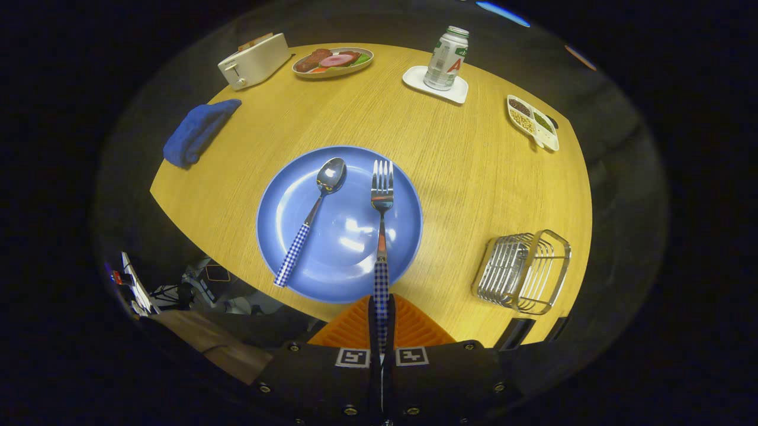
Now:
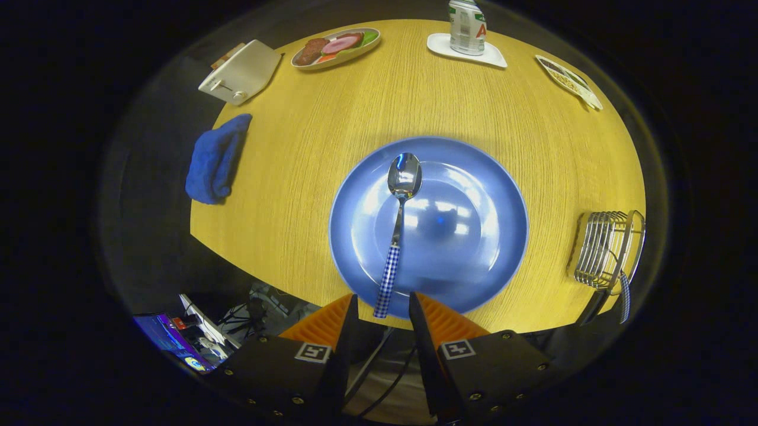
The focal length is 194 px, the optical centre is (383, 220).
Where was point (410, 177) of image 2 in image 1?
[334, 175]
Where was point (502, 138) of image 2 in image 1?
[425, 162]
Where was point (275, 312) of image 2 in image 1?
[202, 299]
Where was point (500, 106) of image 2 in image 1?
[436, 136]
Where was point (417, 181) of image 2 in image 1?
[340, 181]
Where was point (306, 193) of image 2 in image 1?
[254, 175]
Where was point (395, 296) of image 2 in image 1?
[296, 272]
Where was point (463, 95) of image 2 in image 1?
[408, 123]
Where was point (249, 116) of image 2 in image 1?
[239, 102]
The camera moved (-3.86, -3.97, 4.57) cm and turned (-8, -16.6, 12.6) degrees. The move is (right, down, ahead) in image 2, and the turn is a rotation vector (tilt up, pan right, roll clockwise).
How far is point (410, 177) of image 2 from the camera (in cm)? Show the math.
Same point in image 1: (334, 175)
Lens distortion: too large to triangulate
Estimated depth ≈ 19.1 cm
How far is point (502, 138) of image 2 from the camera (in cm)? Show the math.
Same point in image 1: (425, 162)
Lens distortion: too large to triangulate
Estimated depth ≈ 18.6 cm
